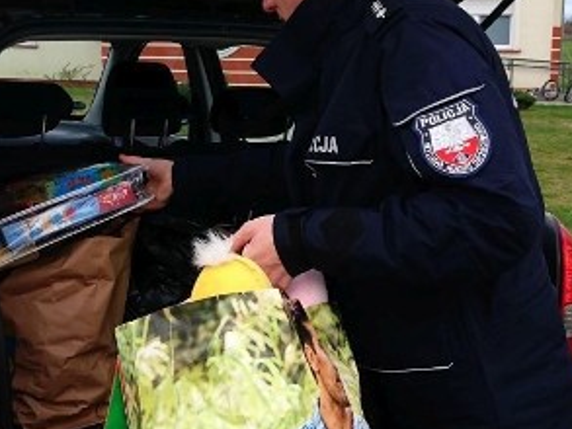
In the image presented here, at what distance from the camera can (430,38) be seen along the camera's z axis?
69.0 inches

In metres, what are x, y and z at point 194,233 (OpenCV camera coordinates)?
(-0.27, 0.05, 3.10)

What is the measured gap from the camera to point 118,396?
1.74 meters

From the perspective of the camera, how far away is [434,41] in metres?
1.75

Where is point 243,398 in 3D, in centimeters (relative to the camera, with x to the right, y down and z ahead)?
(-6, 27, 160)

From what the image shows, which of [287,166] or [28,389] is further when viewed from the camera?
[28,389]

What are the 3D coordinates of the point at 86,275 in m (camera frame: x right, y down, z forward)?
(-0.46, 0.14, 2.49)

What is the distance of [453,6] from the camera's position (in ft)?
6.03

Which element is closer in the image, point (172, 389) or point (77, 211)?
point (172, 389)

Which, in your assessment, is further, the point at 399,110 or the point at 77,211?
the point at 77,211

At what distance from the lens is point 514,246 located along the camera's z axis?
1681 millimetres

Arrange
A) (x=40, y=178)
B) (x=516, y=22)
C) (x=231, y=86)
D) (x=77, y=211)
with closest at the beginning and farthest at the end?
(x=77, y=211) < (x=40, y=178) < (x=231, y=86) < (x=516, y=22)

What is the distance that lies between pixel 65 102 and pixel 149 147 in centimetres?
33

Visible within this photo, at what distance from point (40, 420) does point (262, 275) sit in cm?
98

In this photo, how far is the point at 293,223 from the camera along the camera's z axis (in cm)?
176

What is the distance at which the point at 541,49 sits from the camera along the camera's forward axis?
30.6 metres

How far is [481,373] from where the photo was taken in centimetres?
179

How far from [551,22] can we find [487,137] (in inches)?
1195

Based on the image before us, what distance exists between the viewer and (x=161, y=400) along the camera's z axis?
1617 millimetres

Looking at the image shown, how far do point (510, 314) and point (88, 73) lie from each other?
8.70 ft

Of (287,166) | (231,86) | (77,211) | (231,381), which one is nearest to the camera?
(231,381)

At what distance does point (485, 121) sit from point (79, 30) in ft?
3.78

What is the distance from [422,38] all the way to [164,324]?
0.62 m
